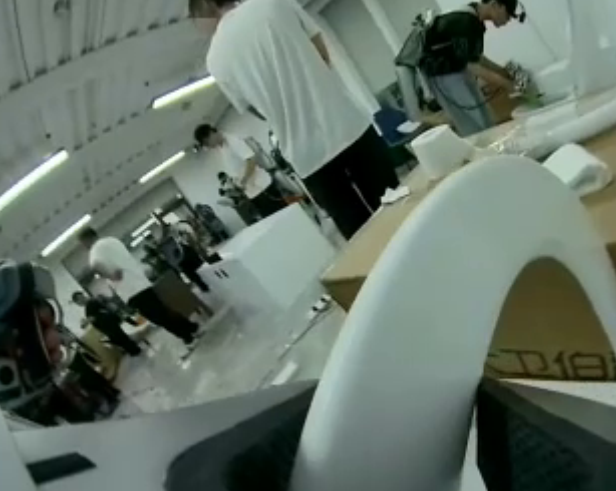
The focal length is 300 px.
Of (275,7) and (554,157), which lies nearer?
(554,157)

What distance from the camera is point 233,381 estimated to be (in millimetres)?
2044

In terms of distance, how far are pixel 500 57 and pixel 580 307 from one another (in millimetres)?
3800

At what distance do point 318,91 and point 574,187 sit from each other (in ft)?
3.020

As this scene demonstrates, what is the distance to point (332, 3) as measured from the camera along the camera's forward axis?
148.99 inches

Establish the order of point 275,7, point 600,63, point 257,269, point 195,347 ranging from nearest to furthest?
1. point 600,63
2. point 275,7
3. point 257,269
4. point 195,347

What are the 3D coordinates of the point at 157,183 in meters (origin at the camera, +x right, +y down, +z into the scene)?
(-3.001, -1.172, 5.970)

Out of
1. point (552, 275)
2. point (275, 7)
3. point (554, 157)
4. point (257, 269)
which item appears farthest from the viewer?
point (257, 269)

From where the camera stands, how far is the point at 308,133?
106.1 cm

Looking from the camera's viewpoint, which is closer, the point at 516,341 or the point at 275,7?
the point at 516,341

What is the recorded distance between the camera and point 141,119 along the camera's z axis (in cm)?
448.2

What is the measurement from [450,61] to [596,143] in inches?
62.51

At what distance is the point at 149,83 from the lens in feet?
12.658

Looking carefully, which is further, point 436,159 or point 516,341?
point 436,159

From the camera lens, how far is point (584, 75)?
0.467m

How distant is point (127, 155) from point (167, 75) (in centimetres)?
204.0

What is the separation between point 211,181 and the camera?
20.605 ft

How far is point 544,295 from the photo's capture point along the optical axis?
275mm

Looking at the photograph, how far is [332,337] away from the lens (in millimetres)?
1681

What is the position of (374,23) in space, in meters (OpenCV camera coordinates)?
(0.743, -3.137, 3.579)

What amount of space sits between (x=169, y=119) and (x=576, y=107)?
5.906 m

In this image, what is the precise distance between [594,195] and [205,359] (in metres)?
3.035

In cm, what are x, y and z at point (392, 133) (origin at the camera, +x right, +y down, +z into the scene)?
(93.3, -132.3, 328.1)
